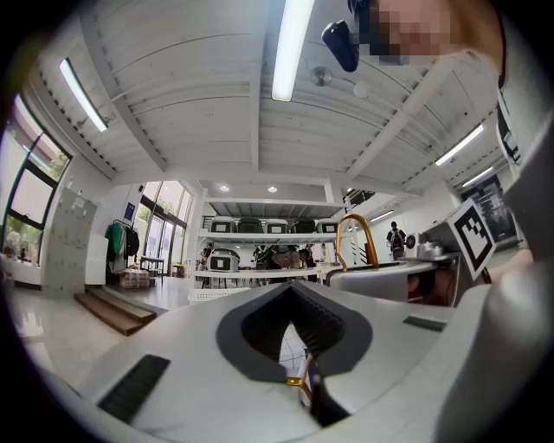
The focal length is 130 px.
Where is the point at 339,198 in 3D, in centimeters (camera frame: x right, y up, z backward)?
(105.7, 40.9, -231.0)

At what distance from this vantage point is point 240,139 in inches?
68.36

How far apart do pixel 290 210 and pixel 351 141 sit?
5.017ft

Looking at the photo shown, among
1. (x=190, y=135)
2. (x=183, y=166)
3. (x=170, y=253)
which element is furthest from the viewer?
(x=170, y=253)

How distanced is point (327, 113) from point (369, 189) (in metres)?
2.027

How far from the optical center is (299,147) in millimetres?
1966

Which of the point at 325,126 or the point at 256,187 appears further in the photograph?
the point at 256,187

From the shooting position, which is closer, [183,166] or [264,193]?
[183,166]

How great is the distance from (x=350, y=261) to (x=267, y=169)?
83.10 inches

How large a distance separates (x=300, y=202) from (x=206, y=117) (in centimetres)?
169.2

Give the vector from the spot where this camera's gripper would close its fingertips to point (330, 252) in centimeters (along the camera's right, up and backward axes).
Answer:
(158.4, -102.6, -410.0)

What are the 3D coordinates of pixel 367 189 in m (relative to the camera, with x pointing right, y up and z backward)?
(1.932, 0.702, -2.656)

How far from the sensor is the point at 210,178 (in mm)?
2170

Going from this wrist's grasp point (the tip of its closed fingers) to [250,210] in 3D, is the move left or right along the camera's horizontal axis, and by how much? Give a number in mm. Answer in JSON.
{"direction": "left", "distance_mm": 471}

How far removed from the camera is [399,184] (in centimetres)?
284.4

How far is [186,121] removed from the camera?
127.9 cm

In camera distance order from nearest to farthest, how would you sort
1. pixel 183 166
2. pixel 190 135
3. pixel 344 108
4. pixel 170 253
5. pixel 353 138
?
pixel 344 108 → pixel 190 135 → pixel 353 138 → pixel 183 166 → pixel 170 253

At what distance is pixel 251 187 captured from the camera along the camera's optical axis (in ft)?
17.296

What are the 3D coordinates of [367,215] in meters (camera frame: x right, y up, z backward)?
(3.476, 0.223, -4.848)

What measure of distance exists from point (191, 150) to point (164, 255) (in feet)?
13.766

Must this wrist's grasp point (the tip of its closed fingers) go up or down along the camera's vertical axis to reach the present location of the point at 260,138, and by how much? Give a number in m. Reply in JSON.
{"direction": "up", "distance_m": 1.282}

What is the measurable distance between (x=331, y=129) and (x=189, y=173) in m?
2.538

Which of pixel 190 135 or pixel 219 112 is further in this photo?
pixel 190 135

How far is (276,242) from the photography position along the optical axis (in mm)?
1790

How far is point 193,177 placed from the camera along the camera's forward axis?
2.082 metres

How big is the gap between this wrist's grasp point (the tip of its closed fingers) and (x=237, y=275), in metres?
1.262

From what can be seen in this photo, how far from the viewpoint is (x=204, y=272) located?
1151mm
